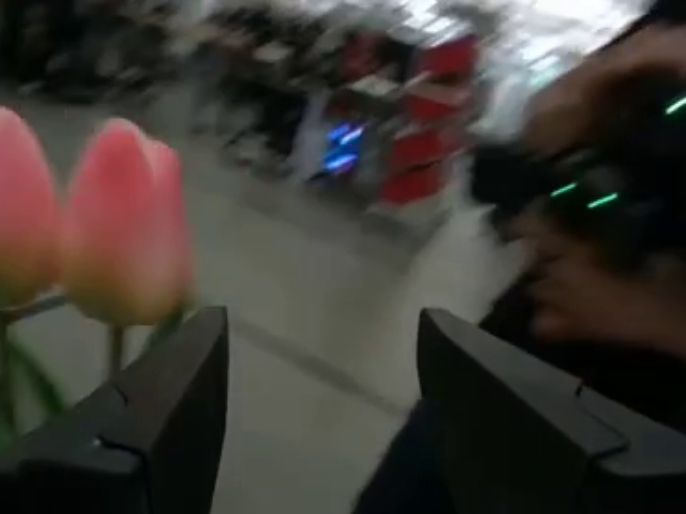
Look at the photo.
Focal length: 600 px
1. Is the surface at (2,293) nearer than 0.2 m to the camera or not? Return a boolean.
True
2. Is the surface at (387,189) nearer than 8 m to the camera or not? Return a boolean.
True
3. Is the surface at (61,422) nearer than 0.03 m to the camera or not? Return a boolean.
False
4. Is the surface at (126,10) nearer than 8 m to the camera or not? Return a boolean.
True
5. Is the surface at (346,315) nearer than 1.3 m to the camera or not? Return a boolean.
False
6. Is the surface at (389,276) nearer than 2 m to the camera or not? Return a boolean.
False
